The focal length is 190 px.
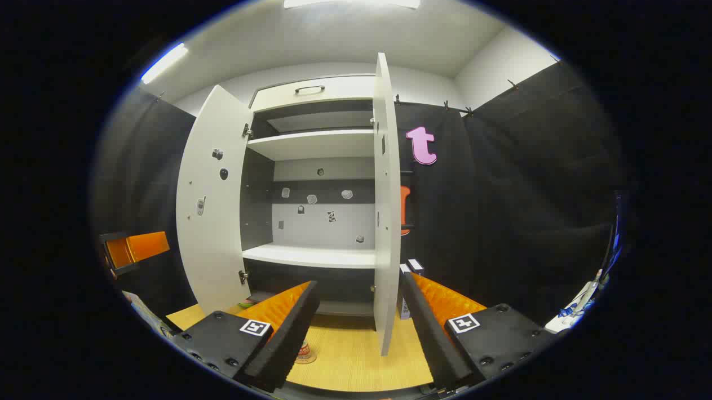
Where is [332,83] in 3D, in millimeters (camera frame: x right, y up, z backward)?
(-97, 558, -603)

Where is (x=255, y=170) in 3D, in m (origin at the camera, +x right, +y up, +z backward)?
(-0.438, 0.145, -0.687)

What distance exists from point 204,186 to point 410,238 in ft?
3.379

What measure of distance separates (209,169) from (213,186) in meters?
0.060

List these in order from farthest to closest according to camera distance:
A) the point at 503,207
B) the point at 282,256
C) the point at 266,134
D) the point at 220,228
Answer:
the point at 503,207 > the point at 266,134 > the point at 282,256 > the point at 220,228

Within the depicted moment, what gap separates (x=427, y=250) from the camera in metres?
1.002

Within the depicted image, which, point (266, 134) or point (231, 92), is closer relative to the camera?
point (266, 134)

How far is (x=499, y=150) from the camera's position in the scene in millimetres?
851

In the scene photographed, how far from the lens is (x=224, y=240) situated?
0.459 m

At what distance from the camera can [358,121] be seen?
0.802 metres

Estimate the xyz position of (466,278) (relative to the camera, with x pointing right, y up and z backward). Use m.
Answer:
(0.761, -0.609, -0.959)

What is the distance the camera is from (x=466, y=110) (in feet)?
3.705

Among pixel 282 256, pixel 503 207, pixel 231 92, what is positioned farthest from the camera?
pixel 231 92

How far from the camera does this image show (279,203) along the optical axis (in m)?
0.863

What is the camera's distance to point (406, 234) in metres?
1.014

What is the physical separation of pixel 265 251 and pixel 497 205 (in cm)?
129.1

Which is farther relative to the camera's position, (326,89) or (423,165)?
(423,165)

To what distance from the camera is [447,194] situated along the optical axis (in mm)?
1033

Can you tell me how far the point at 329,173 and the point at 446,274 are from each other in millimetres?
1010

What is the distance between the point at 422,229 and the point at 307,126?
92.0cm

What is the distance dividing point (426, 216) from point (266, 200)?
2.934 feet

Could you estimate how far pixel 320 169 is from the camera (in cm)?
87.4
